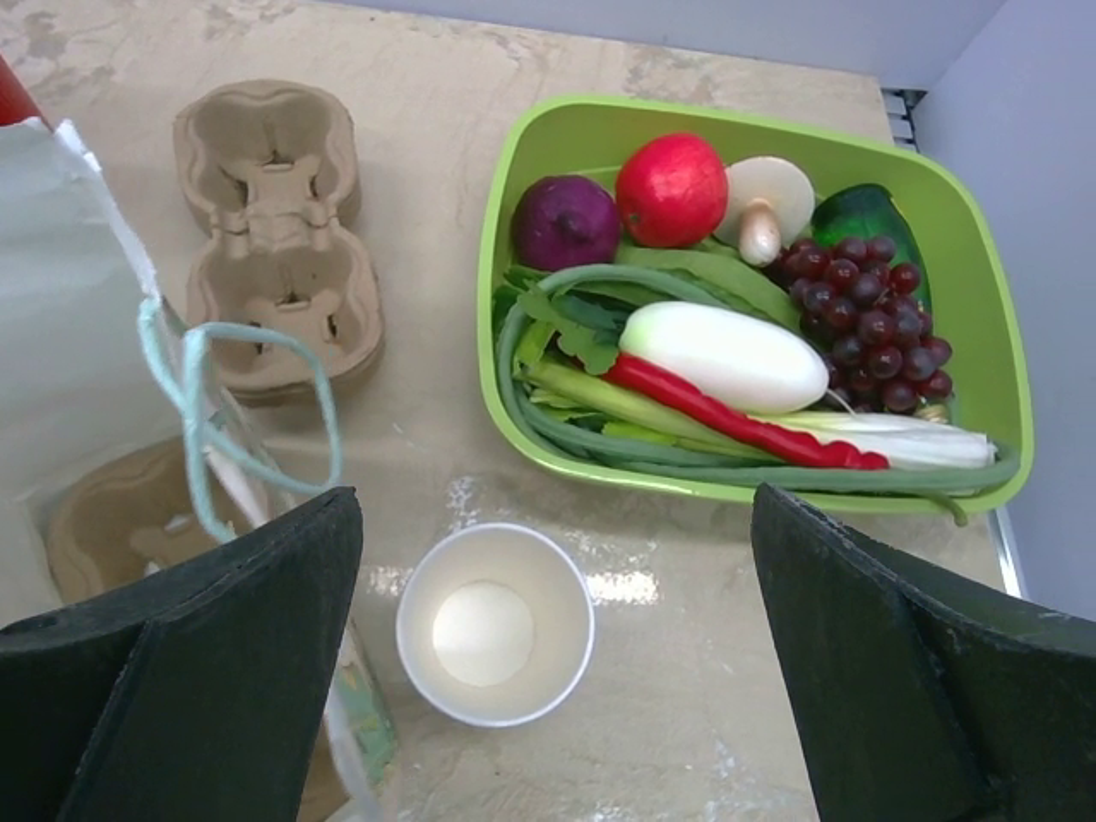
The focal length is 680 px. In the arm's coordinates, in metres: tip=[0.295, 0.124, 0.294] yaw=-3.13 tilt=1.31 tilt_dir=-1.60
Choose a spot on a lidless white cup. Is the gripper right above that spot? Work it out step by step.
Lidless white cup: pixel (494, 625)
Where the gripper would land: (496, 642)
Gap right in the image ≈ -0.003 m
Gap up in the image ≈ 0.009 m
Image right, in the arm's axes = (cos(yaw), sin(yaw)) = (cos(-3.13), sin(-3.13)) = (-1.000, -0.012)
Image up, in the arm's axes = (-sin(yaw), cos(yaw)) = (0.012, -1.000)
Move = gap right × image right + gap up × image up = -0.003 × (-1.000, -0.012) + 0.009 × (0.012, -1.000) = (0.003, -0.009) m
New position = tip + move = (0.295, 0.124) + (0.003, -0.009) = (0.298, 0.115) m
Distance to move = √(0.003² + (-0.009)²) = 0.009 m
Lined up (within 0.02 m)? 0.009 < 0.02, so yes
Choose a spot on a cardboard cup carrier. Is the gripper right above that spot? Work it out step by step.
Cardboard cup carrier: pixel (274, 223)
Where the gripper would land: (496, 642)
Gap right in the image ≈ -0.145 m
Gap up in the image ≈ 0.224 m
Image right, in the arm's axes = (cos(yaw), sin(yaw)) = (cos(-3.13), sin(-3.13)) = (-1.000, -0.012)
Image up, in the arm's axes = (-sin(yaw), cos(yaw)) = (0.012, -1.000)
Move = gap right × image right + gap up × image up = -0.145 × (-1.000, -0.012) + 0.224 × (0.012, -1.000) = (0.148, -0.222) m
New position = tip + move = (0.295, 0.124) + (0.148, -0.222) = (0.443, -0.098) m
Distance to move = √(0.148² + (-0.222)²) = 0.267 m
Lined up (within 0.02 m)? 0.267 ≥ 0.02, so no
